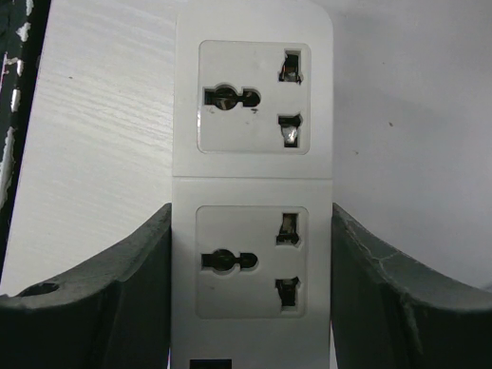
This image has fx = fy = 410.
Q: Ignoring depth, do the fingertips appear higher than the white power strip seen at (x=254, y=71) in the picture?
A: No
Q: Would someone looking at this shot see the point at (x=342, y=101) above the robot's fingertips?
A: Yes
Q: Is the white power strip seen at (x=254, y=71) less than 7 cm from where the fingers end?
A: Yes
